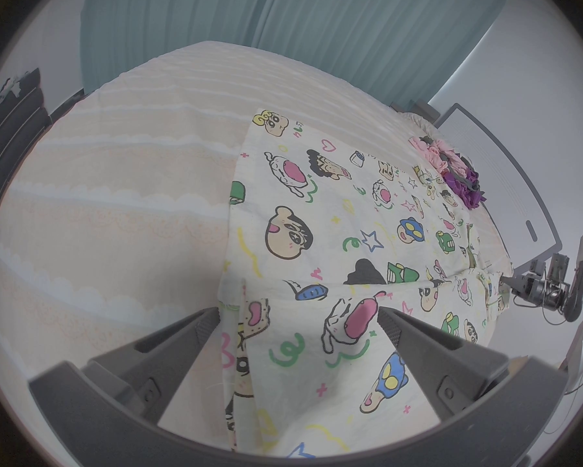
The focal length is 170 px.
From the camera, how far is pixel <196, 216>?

11.3 centimetres

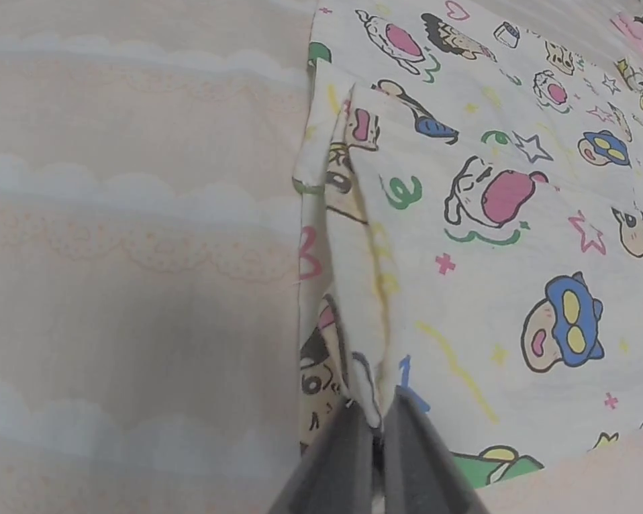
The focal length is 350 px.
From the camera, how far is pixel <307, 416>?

9.9 centimetres

